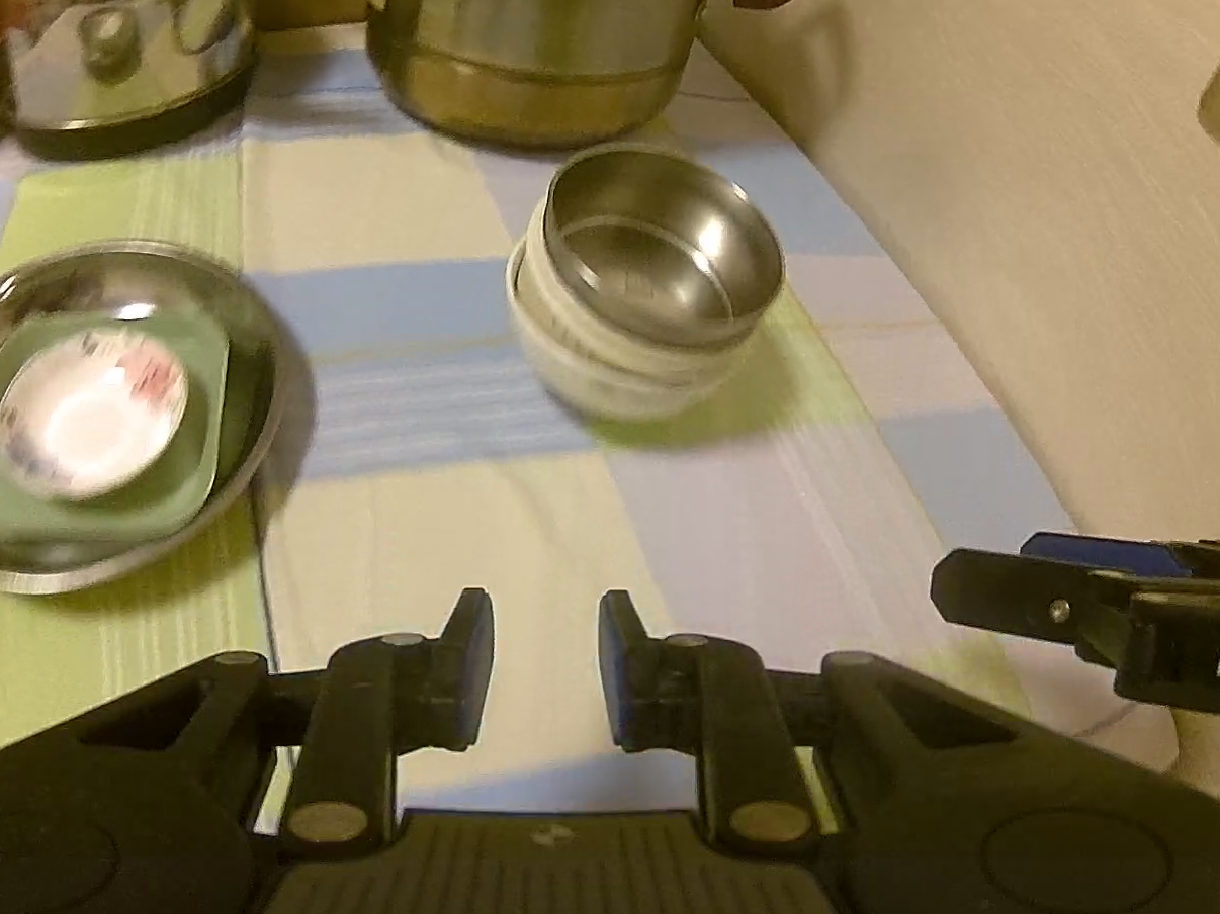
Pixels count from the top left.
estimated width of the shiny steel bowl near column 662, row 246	11.6 centimetres
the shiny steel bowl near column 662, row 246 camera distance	37.9 centimetres
